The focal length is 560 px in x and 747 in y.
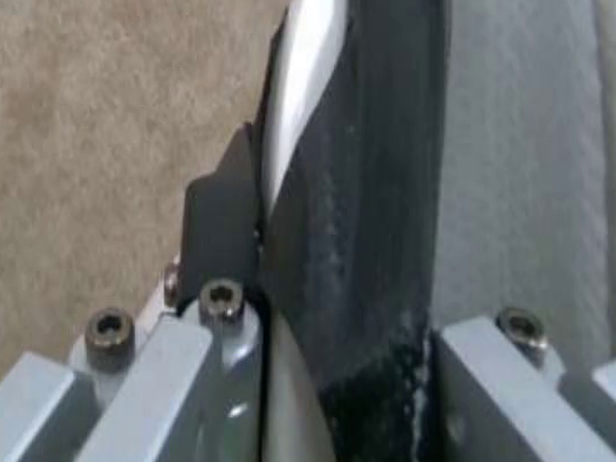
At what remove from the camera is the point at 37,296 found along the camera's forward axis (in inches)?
17.61

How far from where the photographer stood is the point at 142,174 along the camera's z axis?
21.45 inches

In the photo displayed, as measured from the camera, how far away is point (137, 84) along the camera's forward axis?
578 millimetres

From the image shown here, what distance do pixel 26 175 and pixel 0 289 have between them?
8.6cm

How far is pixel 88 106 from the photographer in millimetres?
534

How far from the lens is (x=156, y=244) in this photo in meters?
0.526

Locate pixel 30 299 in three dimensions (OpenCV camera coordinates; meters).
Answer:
(-0.233, 0.044, 0.444)

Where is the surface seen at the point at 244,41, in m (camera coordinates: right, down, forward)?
(-0.081, -0.179, 0.690)

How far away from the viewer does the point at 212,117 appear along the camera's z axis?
62.0 cm

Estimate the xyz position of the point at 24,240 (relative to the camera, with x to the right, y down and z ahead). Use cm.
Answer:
(-24.6, 0.7, 45.7)

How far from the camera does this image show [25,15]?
1.735ft

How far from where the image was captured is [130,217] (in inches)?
20.51

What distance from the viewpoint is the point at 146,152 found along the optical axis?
21.88 inches
